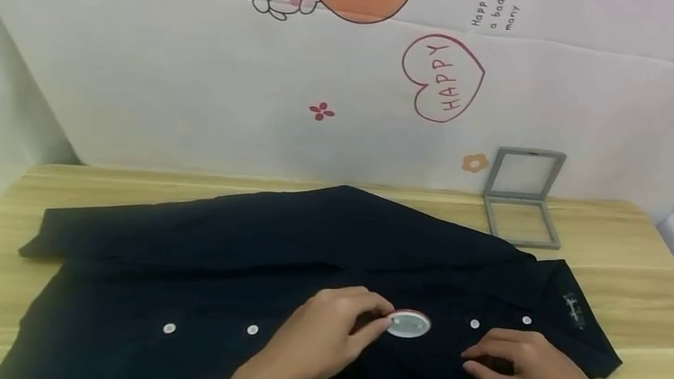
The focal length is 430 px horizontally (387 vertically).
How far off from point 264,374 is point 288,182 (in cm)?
39.9

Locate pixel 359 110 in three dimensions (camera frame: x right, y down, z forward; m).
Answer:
(0.033, -0.124, 0.612)

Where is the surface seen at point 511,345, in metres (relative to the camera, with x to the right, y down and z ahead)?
(0.167, 0.167, 0.389)

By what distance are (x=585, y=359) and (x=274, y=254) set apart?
42.3cm

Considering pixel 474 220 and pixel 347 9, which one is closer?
pixel 347 9

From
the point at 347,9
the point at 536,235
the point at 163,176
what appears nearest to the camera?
the point at 347,9

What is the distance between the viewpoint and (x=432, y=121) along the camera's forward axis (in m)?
0.615

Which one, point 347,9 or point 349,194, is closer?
point 347,9

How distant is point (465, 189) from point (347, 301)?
40.5 cm

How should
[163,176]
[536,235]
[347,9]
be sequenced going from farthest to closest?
[163,176], [536,235], [347,9]

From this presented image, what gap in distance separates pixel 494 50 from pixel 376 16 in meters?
0.157

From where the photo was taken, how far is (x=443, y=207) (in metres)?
0.683

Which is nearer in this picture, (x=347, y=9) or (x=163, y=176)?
(x=347, y=9)

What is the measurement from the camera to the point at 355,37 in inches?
21.03

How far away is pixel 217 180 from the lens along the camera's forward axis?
0.716 m

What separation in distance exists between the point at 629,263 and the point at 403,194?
38.2 cm

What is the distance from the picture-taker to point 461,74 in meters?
0.551

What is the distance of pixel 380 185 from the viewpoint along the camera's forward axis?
70.8cm

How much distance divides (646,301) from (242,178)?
654mm

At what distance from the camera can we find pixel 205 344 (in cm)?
51.1

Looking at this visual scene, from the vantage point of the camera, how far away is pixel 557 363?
37.0 cm

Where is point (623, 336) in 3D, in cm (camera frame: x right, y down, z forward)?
(39.4, 22.7, 53.2)

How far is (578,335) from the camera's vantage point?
50.6cm
